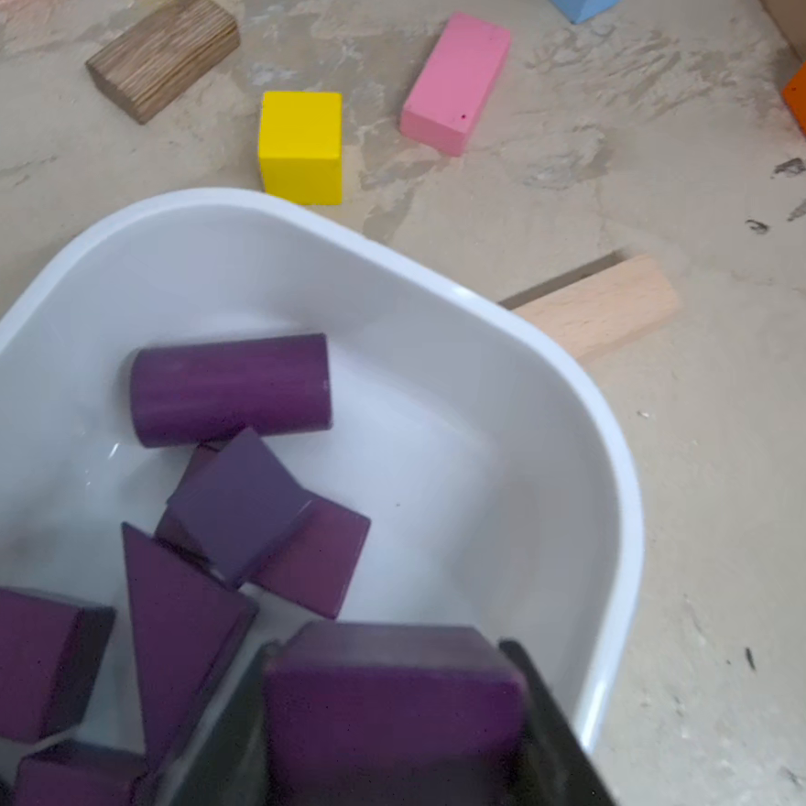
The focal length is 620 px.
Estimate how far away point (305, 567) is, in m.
0.180
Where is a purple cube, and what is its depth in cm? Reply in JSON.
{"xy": [28, 649], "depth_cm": 15.6}
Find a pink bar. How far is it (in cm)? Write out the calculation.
Location: (443, 108)
Edge pixels: (424, 68), (487, 97)
Size in the image = sqrt((487 - 424)**2 + (97 - 68)**2) = 69 px
True size ~ 2.9 cm
Depth = focal length * true size / size in the image = 620 * 2.9 / 69 = 26.1 cm
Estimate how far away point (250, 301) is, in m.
0.202
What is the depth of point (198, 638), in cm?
16.1
